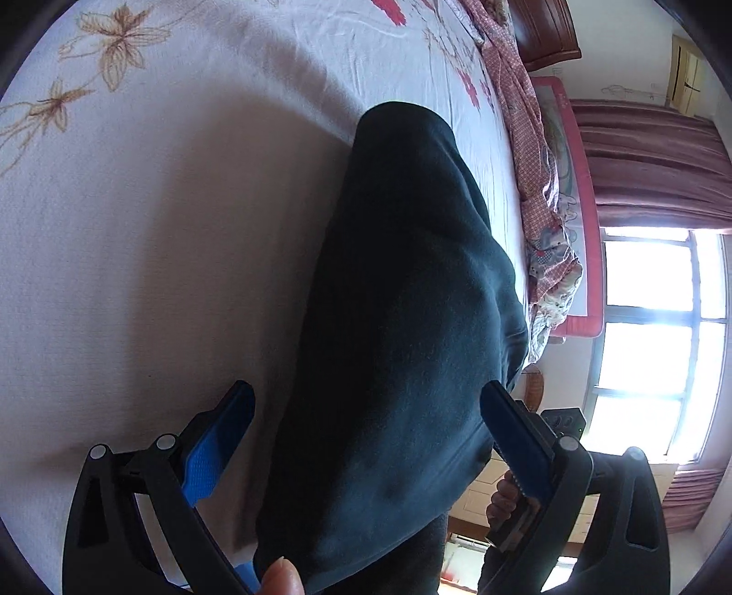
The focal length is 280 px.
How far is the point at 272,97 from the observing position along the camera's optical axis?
98 mm

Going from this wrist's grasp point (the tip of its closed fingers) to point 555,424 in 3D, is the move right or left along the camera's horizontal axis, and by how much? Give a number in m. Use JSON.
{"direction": "right", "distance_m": 0.271}

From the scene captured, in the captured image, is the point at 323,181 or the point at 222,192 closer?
the point at 222,192

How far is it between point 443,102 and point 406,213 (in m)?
0.266

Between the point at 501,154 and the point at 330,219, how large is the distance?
24.86 inches

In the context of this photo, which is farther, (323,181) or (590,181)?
(590,181)

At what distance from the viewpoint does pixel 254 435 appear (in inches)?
4.15

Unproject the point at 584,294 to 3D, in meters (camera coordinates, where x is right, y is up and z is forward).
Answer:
(1.129, 0.067, 1.128)

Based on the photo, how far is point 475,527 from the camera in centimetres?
181.8

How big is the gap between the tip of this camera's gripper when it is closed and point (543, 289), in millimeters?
858

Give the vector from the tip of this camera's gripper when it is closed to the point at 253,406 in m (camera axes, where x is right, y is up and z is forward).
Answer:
(-0.044, -0.004, -0.032)

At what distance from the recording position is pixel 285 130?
10.7 cm

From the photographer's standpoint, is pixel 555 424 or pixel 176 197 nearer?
pixel 176 197

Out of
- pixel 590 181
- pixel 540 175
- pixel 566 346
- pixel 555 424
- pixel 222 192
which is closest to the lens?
pixel 222 192

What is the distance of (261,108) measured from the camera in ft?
0.312

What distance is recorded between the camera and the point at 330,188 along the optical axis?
0.435ft

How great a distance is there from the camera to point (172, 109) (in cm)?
6.4

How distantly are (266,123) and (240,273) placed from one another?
0.068m

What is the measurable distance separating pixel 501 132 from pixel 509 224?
28.4cm

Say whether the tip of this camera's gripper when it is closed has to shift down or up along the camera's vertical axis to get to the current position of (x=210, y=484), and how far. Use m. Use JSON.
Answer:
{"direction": "down", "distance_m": 0.023}

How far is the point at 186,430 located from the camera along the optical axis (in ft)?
0.225

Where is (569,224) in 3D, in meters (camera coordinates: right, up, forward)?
(1.100, 0.449, 1.181)

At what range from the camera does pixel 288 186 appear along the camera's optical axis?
11.3 cm

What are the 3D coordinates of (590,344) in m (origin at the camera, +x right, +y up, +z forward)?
(1.522, -0.253, 1.448)

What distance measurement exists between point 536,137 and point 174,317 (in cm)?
103.0

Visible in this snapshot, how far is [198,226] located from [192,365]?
0.049m

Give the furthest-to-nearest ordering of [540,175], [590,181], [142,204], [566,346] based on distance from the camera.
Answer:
[566,346]
[590,181]
[540,175]
[142,204]
